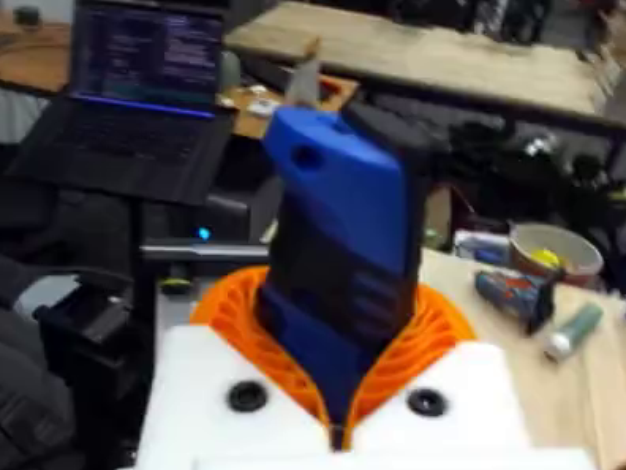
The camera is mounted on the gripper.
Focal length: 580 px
Between the spot at (454, 230) and the spot at (543, 309), the one that lies farther from the camera is the spot at (454, 230).
The spot at (100, 344) and the spot at (394, 56) differ in depth, and the closer of them is the spot at (100, 344).
The z-distance from the camera to the spot at (127, 170) is 1061 millimetres.
From the lens, the spot at (449, 265) is about 909 millimetres away.
The depth of the spot at (146, 190) is 1032 millimetres.
In the real scene, the spot at (543, 309) and the spot at (127, 170) are separated by 742 millimetres, point to point.
A string stretched from the spot at (394, 56) to the spot at (449, 265) would measure 1546 millimetres.
